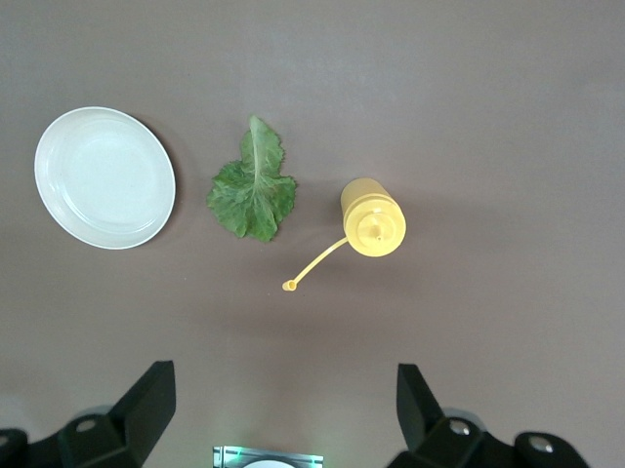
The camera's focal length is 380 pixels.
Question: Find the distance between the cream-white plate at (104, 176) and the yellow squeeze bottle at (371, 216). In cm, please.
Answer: About 40.2 cm apart.

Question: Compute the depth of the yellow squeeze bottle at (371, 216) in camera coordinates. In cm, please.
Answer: Roughly 37.2 cm.

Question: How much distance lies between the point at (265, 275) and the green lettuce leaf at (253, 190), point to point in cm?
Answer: Around 13.5 cm.

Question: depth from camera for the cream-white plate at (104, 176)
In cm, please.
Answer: It's 54.1 cm away.

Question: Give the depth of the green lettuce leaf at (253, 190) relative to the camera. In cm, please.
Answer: 52.3 cm, roughly.

